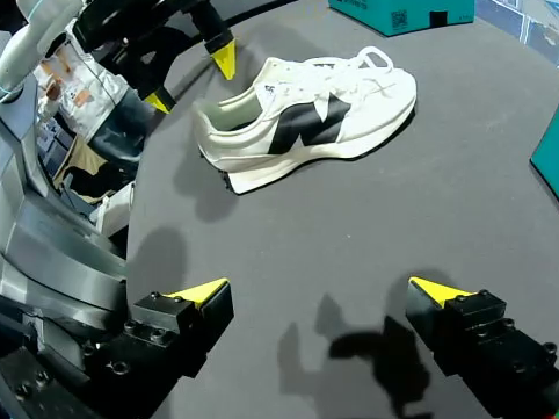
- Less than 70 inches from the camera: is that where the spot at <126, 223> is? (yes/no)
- yes
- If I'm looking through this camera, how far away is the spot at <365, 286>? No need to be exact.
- Depth: 22 centimeters.
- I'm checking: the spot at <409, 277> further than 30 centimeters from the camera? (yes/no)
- no
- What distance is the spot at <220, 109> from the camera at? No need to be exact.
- It's about 28 centimeters away.
